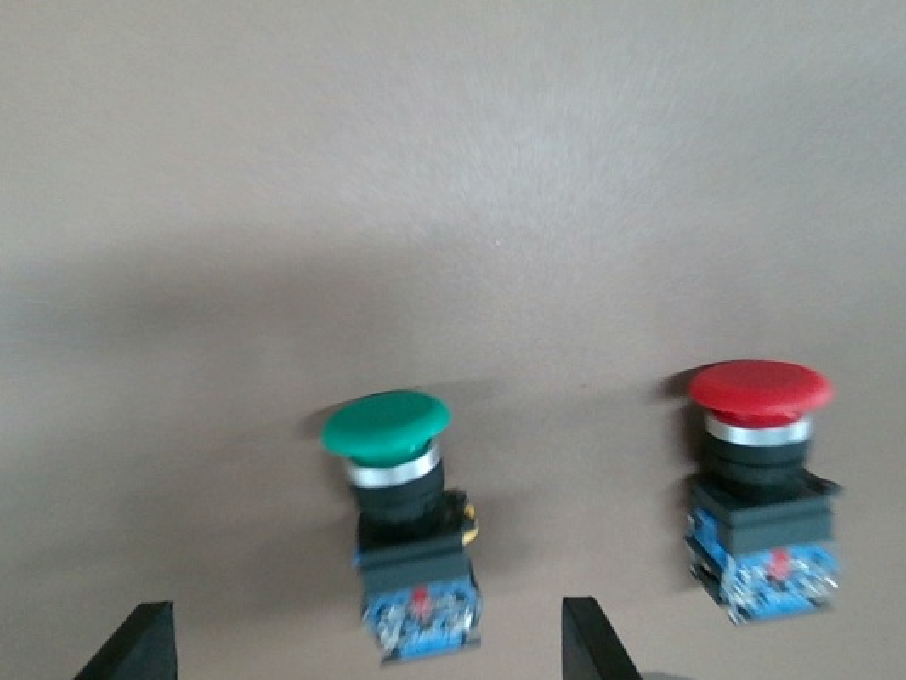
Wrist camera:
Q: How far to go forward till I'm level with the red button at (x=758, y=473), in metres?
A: Still 0.031m.
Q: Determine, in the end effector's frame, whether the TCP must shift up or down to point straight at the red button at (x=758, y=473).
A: It's up.
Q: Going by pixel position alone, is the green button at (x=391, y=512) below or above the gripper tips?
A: In the image, the green button at (x=391, y=512) is above the gripper tips.
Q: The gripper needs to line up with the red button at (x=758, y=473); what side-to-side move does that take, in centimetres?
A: 11.3cm to the right, more or less.
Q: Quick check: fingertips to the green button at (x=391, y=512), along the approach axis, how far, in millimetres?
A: Roughly 28mm.
